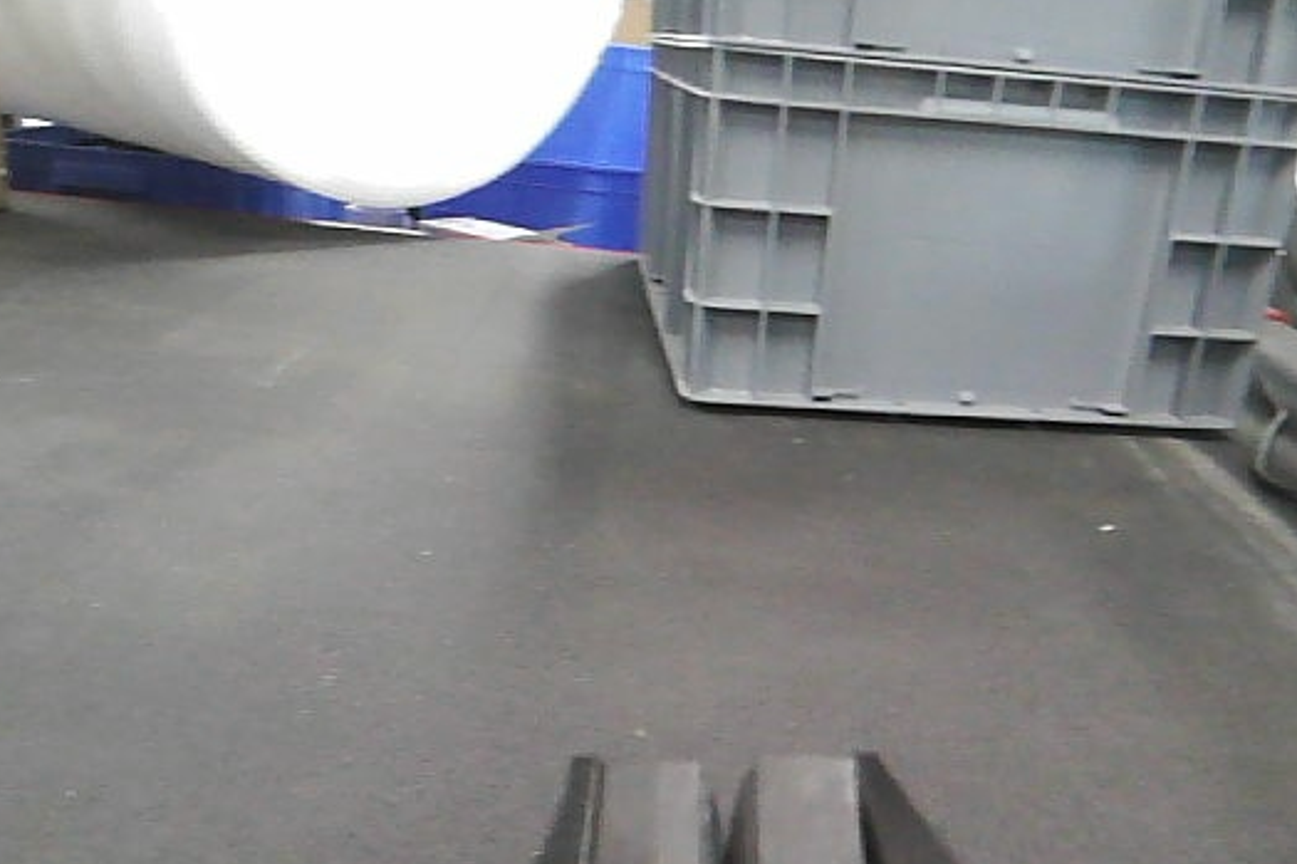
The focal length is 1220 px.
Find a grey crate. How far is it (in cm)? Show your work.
Position in the image: (887, 236)
Endpoints: (953, 413), (984, 71)
Span in the image = √((984 - 953)² + (413 - 71)²) = 343 px
Actual span ≈ 21.9 cm
Depth = focal length × actual span / span in the image = 1220 × 21.9 / 343 = 77.9 cm
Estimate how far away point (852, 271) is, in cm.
79.9
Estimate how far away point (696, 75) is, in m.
0.818
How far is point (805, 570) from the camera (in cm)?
59.5
